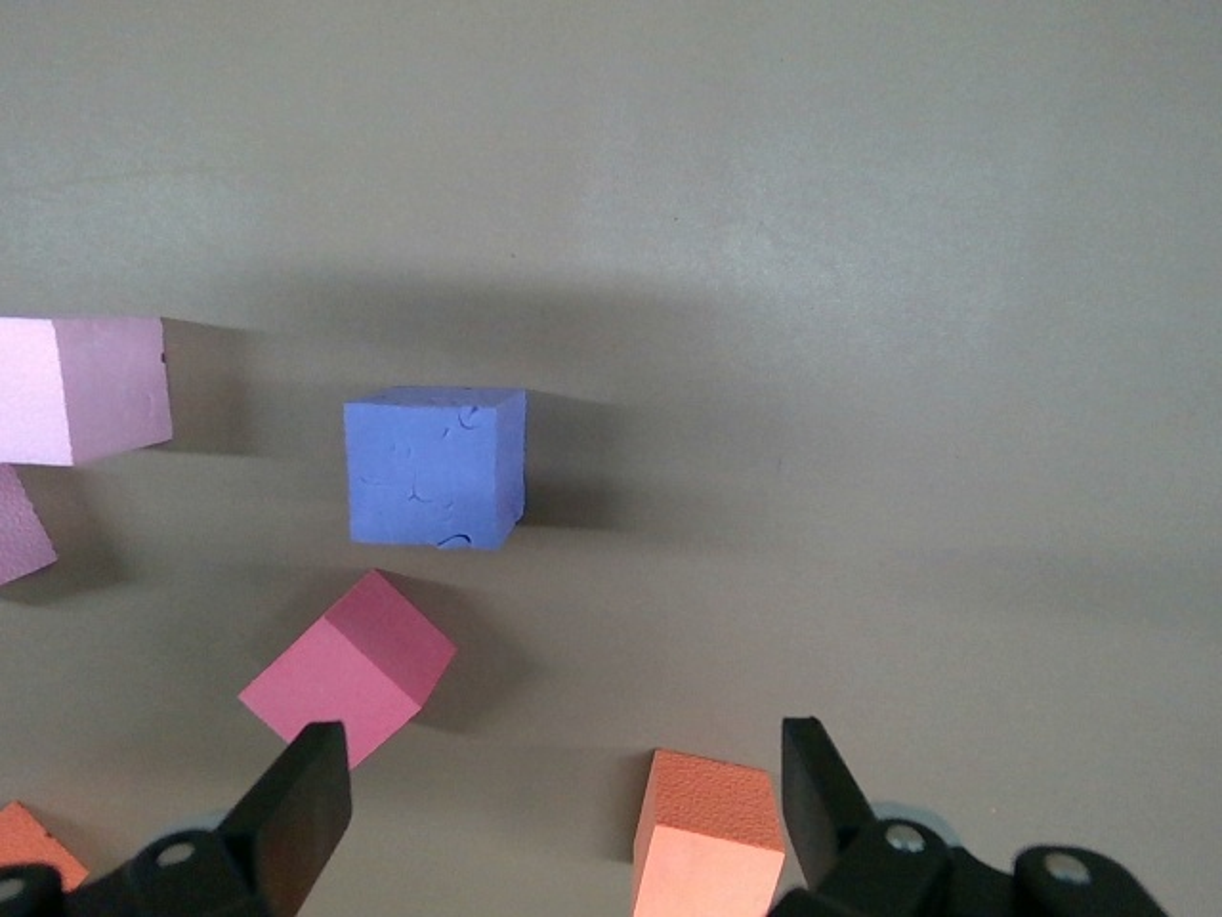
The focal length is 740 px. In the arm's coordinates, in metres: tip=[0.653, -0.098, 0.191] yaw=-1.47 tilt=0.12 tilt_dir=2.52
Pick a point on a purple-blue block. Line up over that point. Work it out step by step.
Purple-blue block: at (434, 453)
Where the gripper would land: (622, 501)
Offset right in the picture: about -0.071 m
Offset up in the picture: about 0.034 m
Picture right, in the arm's axes = (cos(yaw), sin(yaw)) = (cos(-1.47), sin(-1.47)) = (0.101, -0.995)
Picture up, in the arm's axes = (-sin(yaw), cos(yaw)) = (0.995, 0.101)
Move = offset right * picture right + offset up * picture up = -0.071 * (0.101, -0.995) + 0.034 * (0.995, 0.101) = (0.027, 0.074) m
Goal = tip + move = (0.653, -0.098) + (0.027, 0.074) = (0.680, -0.024) m
Distance to move = sqrt(0.027^2 + 0.074^2) = 0.079 m
Lined up before the move (within 0.02 m)? 0.079 >= 0.02, so no
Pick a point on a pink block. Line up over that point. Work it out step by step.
Pink block: at (371, 660)
Where the gripper would land: (622, 501)
Offset right in the picture: about -0.106 m
Offset up in the picture: about -0.059 m
Picture right, in the arm's axes = (cos(yaw), sin(yaw)) = (cos(-1.47), sin(-1.47)) = (0.101, -0.995)
Picture up, in the arm's axes = (-sin(yaw), cos(yaw)) = (0.995, 0.101)
Move = offset right * picture right + offset up * picture up = -0.106 * (0.101, -0.995) + (-0.059) * (0.995, 0.101) = (-0.069, 0.100) m
Goal = tip + move = (0.653, -0.098) + (-0.069, 0.100) = (0.584, 0.002) m
Distance to move = sqrt((-0.069)^2 + 0.100^2) = 0.121 m
Lined up before the move (within 0.02 m)? 0.121 >= 0.02, so no
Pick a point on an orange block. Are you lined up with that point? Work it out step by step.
Orange block: at (711, 849)
Where the gripper would land: (622, 501)
Offset right in the picture: about 0.043 m
Offset up in the picture: about -0.145 m
Picture right, in the arm's axes = (cos(yaw), sin(yaw)) = (cos(-1.47), sin(-1.47)) = (0.101, -0.995)
Picture up, in the arm's axes = (-sin(yaw), cos(yaw)) = (0.995, 0.101)
Move = offset right * picture right + offset up * picture up = 0.043 * (0.101, -0.995) + (-0.145) * (0.995, 0.101) = (-0.140, -0.057) m
Goal = tip + move = (0.653, -0.098) + (-0.140, -0.057) = (0.513, -0.155) m
Distance to move = sqrt((-0.140)^2 + (-0.057)^2) = 0.151 m
Lined up (within 0.02 m)? 0.151 >= 0.02, so no
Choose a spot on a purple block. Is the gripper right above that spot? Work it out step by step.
Purple block: at (27, 553)
Where the gripper would land: (622, 501)
Offset right in the picture: about -0.296 m
Offset up in the picture: about -0.026 m
Picture right, in the arm's axes = (cos(yaw), sin(yaw)) = (cos(-1.47), sin(-1.47)) = (0.101, -0.995)
Picture up, in the arm's axes = (-sin(yaw), cos(yaw)) = (0.995, 0.101)
Move = offset right * picture right + offset up * picture up = -0.296 * (0.101, -0.995) + (-0.026) * (0.995, 0.101) = (-0.056, 0.292) m
Goal = tip + move = (0.653, -0.098) + (-0.056, 0.292) = (0.597, 0.194) m
Distance to move = sqrt((-0.056)^2 + 0.292^2) = 0.297 m
Lined up (within 0.02 m)? 0.297 >= 0.02, so no
